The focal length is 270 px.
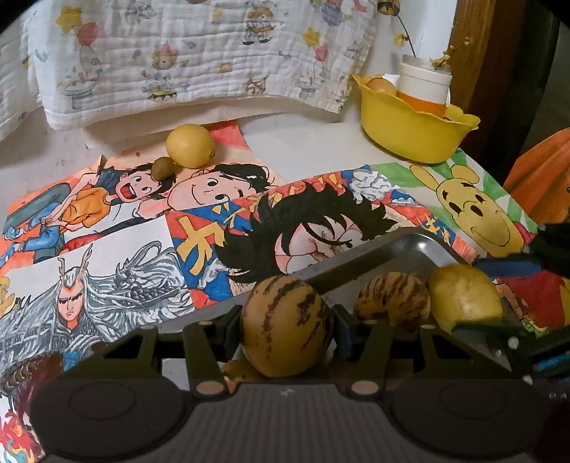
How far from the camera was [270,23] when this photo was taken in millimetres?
242

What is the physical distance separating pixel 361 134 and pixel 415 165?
0.111 metres

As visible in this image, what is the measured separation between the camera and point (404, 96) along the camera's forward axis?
32.0 centimetres

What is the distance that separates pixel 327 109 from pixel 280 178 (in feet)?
0.603

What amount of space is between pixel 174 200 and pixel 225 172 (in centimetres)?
7.4

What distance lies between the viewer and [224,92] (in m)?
0.287

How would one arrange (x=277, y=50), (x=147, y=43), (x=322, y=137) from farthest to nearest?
(x=322, y=137) > (x=277, y=50) > (x=147, y=43)

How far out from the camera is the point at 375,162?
35.6 centimetres

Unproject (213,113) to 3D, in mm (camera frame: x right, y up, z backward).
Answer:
(-99, 180, -314)

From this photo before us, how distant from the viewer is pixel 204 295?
190 mm

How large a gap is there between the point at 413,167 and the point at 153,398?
1.372 feet

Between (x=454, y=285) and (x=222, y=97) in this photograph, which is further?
(x=222, y=97)

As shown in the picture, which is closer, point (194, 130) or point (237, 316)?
point (237, 316)

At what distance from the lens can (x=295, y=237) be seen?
0.239 metres

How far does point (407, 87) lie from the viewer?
30.6cm

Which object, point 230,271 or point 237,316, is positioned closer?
point 237,316

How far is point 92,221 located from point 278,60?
0.302 metres

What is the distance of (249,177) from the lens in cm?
30.2

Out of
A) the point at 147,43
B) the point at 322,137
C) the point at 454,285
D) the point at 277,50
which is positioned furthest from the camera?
the point at 322,137

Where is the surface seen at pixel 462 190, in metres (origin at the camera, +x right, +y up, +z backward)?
(0.273, 0.088, -0.339)

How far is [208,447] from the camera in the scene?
0.037 m

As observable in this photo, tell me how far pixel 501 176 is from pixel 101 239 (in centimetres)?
81.8

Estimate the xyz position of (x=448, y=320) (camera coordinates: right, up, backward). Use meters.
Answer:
(0.112, -0.051, -0.153)
